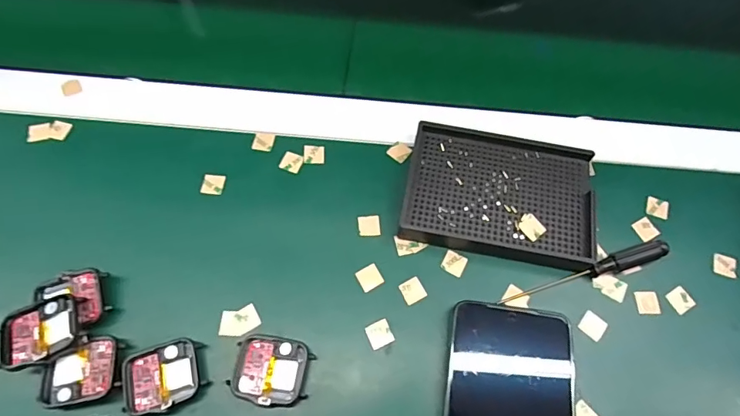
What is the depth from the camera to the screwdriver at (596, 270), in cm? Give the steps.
Opposite edges: (497, 302), (668, 245)
Physical size parallel to the image plane ≈ 12.7 cm
Apparent size = √((668 − 497)² + (302 − 245)²) = 180 px
Focal length ≈ 470 px
Depth = focal length × physical size / apparent size = 470 × 12.7 / 180 = 33.2 cm
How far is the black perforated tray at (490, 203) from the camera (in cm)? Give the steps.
Opposite edges: (406, 181), (596, 214)
Physical size parallel to the image plane ≈ 14.4 cm
Apparent size = √((596 − 406)² + (214 − 181)²) = 193 px
Depth = focal length × physical size / apparent size = 470 × 14.4 / 193 = 35.1 cm
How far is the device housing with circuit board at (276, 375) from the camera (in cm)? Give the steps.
Opposite edges: (231, 376), (306, 395)
Physical size parallel to the image plane ≈ 4.9 cm
Apparent size = √((306 − 231)² + (395 − 376)²) = 77 px
Depth = focal length × physical size / apparent size = 470 × 4.9 / 77 = 29.9 cm
